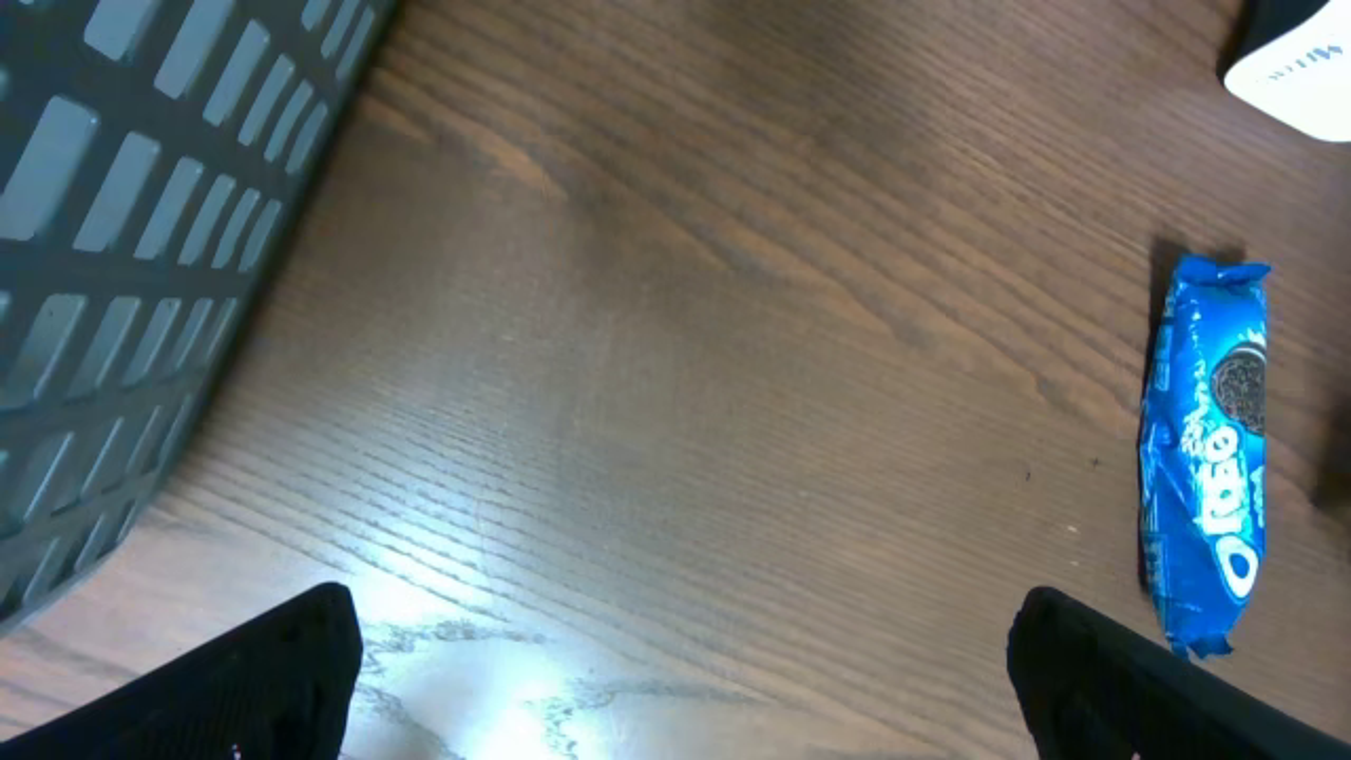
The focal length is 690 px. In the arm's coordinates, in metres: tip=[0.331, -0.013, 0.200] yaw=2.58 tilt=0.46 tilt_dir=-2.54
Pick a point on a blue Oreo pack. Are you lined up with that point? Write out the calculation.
Blue Oreo pack: at (1204, 425)
Spot straight below the gripper: (585, 444)
Offset right in the picture ~ 0.296 m
Offset up in the picture ~ 0.007 m
Picture right, in the arm's axes = (cos(yaw), sin(yaw)) = (cos(2.58), sin(2.58)) = (-0.846, 0.533)
Picture up, in the arm's axes = (-sin(yaw), cos(yaw)) = (-0.533, -0.846)
Move = offset right * picture right + offset up * picture up = 0.296 * (-0.846, 0.533) + 0.007 * (-0.533, -0.846) = (-0.254, 0.152) m
Target = tip + move = (0.331, -0.013) + (-0.254, 0.152) = (0.077, 0.139) m
Length of the move = sqrt((-0.254)**2 + 0.152**2) = 0.296 m
Lined up (within 0.02 m)? 0.296 >= 0.02, so no
